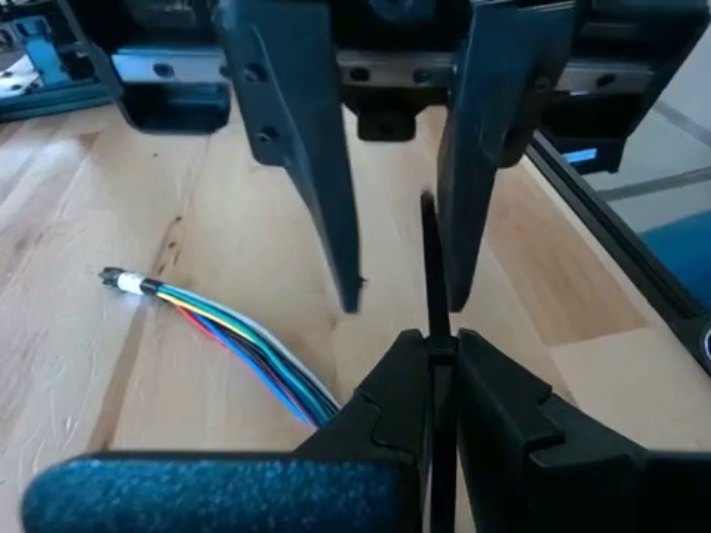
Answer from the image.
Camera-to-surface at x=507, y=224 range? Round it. ~10 inches
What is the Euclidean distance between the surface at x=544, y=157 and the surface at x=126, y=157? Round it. ~12 inches
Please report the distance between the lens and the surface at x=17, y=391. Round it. ~9 inches
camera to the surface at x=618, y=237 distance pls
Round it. ~9 inches
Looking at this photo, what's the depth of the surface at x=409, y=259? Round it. ~10 inches
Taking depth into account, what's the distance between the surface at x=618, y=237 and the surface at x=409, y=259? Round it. ~4 inches
